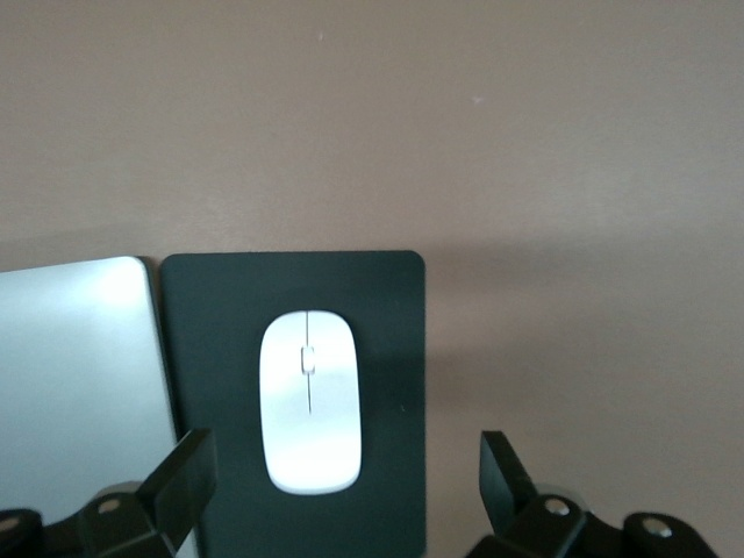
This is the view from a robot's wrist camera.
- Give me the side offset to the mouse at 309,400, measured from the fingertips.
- left by 3 cm
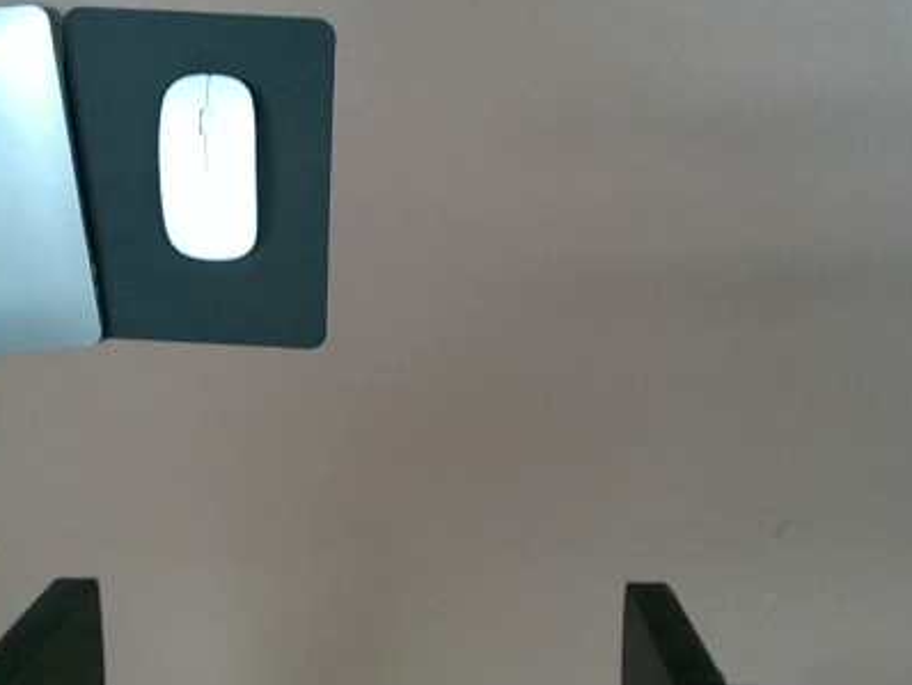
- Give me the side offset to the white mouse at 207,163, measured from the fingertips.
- left by 12 cm
